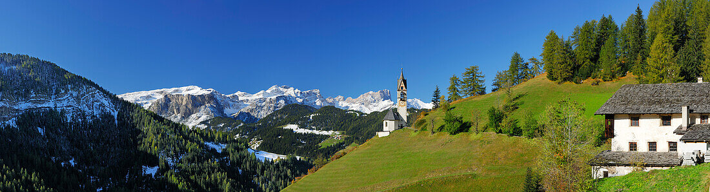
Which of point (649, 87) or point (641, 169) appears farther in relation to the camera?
point (649, 87)

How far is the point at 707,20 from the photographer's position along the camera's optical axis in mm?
75812

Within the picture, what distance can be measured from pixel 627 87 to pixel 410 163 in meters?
34.8

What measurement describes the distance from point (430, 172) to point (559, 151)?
2878cm

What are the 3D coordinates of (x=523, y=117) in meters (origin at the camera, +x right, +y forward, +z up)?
(36.52, 73.31, -4.68)

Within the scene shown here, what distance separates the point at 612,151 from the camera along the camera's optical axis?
4134 centimetres

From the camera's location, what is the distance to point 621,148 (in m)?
41.7

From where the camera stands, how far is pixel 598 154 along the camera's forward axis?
130ft

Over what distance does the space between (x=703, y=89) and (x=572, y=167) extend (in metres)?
28.1

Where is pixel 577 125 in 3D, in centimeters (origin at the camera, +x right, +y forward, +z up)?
(1976, 3011, -267)

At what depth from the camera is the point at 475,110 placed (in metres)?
75.4

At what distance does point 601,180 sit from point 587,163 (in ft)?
25.7

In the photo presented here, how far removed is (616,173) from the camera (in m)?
37.0

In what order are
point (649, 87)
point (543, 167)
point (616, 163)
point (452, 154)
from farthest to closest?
point (452, 154), point (649, 87), point (616, 163), point (543, 167)

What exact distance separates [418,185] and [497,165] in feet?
40.7

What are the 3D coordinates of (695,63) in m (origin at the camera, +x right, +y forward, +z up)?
(66.81, 66.50, 6.40)

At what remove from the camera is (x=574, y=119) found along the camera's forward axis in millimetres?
29828

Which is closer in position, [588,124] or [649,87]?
[588,124]

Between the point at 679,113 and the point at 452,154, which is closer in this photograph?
the point at 679,113

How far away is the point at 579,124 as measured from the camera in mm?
29828

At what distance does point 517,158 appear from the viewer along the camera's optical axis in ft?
172

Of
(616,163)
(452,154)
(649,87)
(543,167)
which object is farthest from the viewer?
(452,154)

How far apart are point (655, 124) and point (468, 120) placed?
40.7m
